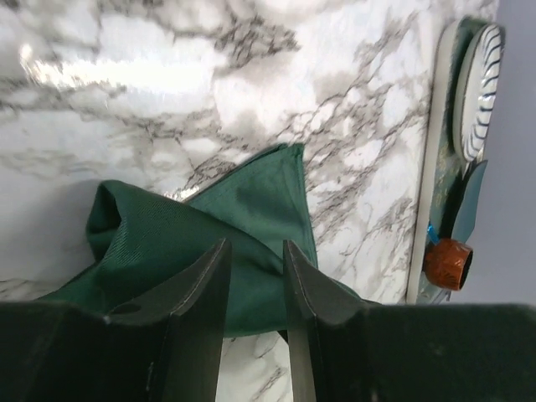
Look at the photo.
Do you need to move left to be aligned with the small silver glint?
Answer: Yes.
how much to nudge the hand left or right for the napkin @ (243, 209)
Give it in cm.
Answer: 1.0 cm to the left.
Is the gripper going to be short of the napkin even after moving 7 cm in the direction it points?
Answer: No.
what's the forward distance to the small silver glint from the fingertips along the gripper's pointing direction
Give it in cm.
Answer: About 3.4 cm.
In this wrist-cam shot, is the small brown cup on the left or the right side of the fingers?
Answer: Right.
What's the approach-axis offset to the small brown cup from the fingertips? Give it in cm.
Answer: About 16.6 cm.
